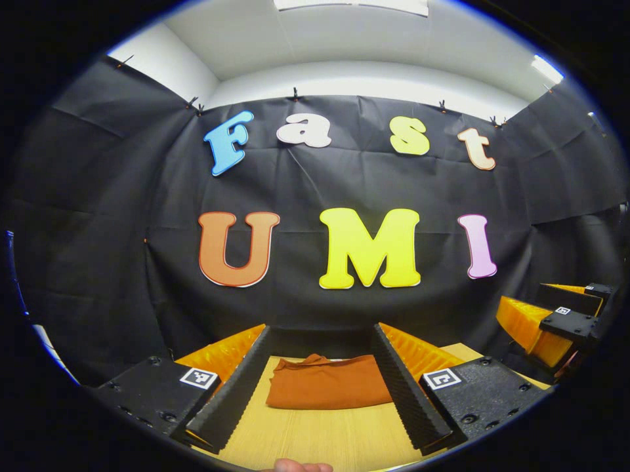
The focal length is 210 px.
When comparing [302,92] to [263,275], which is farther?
[302,92]

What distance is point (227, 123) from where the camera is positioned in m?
0.774

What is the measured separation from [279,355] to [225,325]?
233 mm

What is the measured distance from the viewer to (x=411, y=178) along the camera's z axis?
2.216ft

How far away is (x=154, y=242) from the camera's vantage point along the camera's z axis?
68.2 cm

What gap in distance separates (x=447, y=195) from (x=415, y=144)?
27.0 centimetres

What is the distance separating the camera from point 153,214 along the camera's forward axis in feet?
2.312

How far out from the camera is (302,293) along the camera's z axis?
0.627 m

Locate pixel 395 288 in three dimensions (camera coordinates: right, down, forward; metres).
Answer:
(0.253, 0.187, 0.611)

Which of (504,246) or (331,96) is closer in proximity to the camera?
(504,246)

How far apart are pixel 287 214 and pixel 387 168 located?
15.77 inches

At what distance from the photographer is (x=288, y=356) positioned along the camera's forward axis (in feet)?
2.093

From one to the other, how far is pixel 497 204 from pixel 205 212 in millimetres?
1173

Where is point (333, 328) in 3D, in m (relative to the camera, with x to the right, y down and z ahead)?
(0.055, 0.335, 0.611)

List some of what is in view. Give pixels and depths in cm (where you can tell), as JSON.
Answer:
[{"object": "wooden table", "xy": [315, 436]}, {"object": "rust-orange garment", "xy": [329, 385], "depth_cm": 48.5}, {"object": "black cloth wall", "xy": [329, 196], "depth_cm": 67.7}]

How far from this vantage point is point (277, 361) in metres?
0.625

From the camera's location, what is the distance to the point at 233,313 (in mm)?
636
